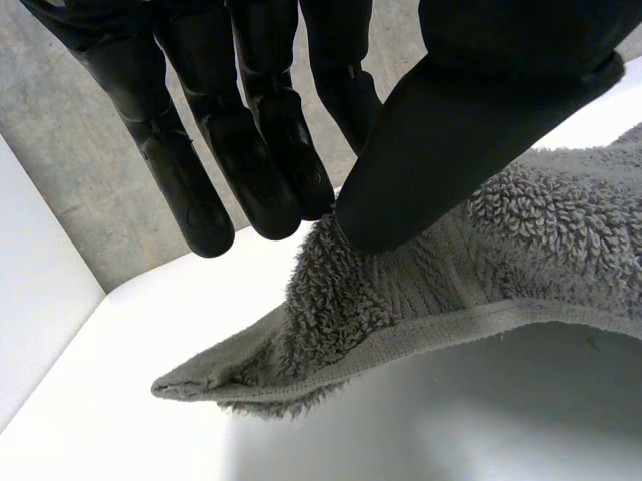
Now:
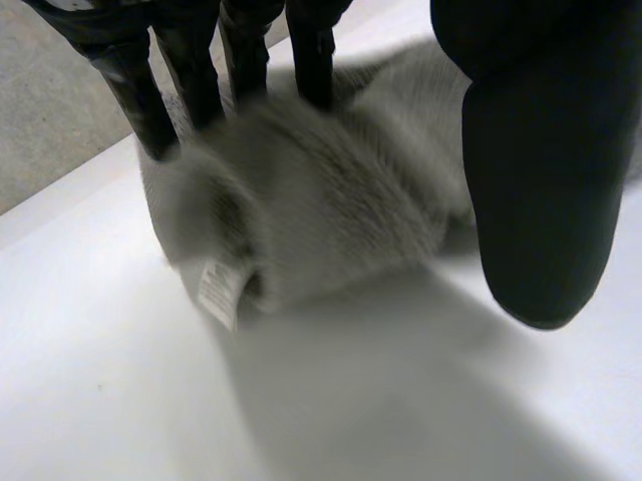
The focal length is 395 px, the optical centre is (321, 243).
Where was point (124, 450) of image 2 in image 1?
[244, 461]
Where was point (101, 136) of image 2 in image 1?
[237, 220]
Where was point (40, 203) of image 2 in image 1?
[181, 266]
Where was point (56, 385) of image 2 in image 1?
[192, 406]
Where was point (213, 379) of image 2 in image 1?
[318, 422]
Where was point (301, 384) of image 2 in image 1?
[388, 436]
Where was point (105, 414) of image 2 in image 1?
[230, 433]
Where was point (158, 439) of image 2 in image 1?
[271, 458]
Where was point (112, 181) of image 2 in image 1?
[242, 258]
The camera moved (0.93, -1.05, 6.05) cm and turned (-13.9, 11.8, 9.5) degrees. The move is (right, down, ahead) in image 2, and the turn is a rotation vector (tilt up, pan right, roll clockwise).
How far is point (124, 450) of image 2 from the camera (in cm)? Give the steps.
Match in image 1: (244, 461)
Lens distortion: small
Without the rotation = (244, 461) rotated by (13.9, -11.8, -9.5) degrees = (196, 372)
Parallax in y = 372 - 450 = -78 px
Pixels from centre = 372 - 243 = 129 px
Depth = (focal length · move down - pixels from centre · move ahead) / parallax = (395 · (-1.05) - 129 · 6.05) / (-78) = (-414.75 - 780.45) / (-78) = -1195.2 / (-78) = 15.3 cm
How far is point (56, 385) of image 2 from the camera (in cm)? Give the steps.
Match in image 1: (192, 406)
Lens distortion: small
Without the rotation = (192, 406) rotated by (13.9, -11.8, -9.5) degrees = (131, 336)
Parallax in x = 131 - 56 = 75 px
Pixels from centre = 131 - 321 = -190 px
Depth = (focal length · move right - pixels from centre · move ahead) / parallax = (395 · 0.93 - (-190) · 6.05) / 75 = (367.35 - (-1149.5)) / 75 = 1516.85 / 75 = 20.2 cm
